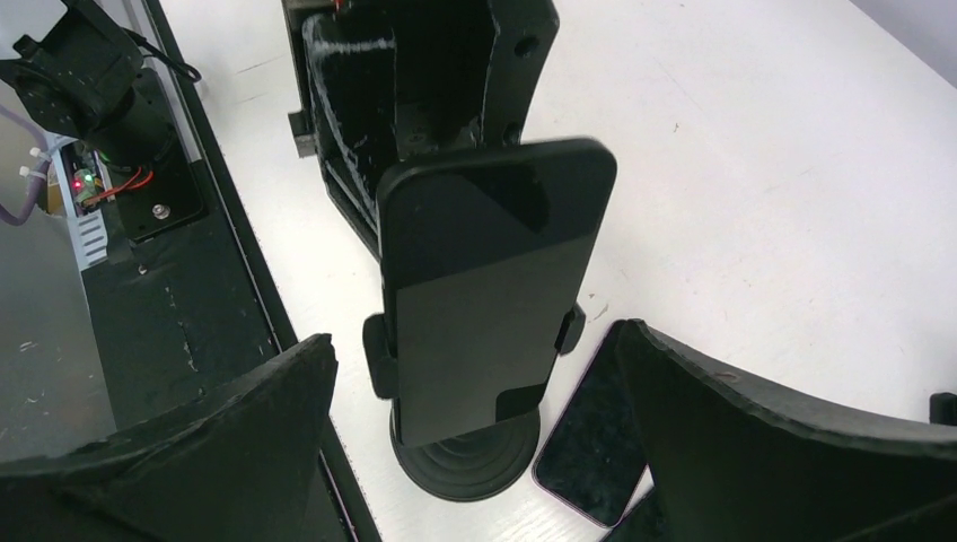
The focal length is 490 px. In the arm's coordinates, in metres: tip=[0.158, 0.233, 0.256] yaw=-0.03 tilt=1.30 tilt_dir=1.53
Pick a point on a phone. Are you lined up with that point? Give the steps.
Phone: pixel (490, 211)
Spot straight below the gripper: (474, 362)
Error right in the image: about 0.004 m
Error up in the image: about 0.028 m
Image right, in the arm's axes = (cos(yaw), sin(yaw)) = (cos(-0.03), sin(-0.03)) = (1.000, -0.030)
Image up, in the arm's axes = (-sin(yaw), cos(yaw)) = (0.030, 1.000)
Move = error right * image right + error up * image up = 0.004 * (1.000, -0.030) + 0.028 * (0.030, 1.000) = (0.005, 0.028) m
Target = tip + move = (0.158, 0.233) + (0.005, 0.028) = (0.163, 0.261) m
Length of the move = sqrt(0.005^2 + 0.028^2) = 0.028 m
Lined up (within 0.02 m)? 0.028 >= 0.02, so no
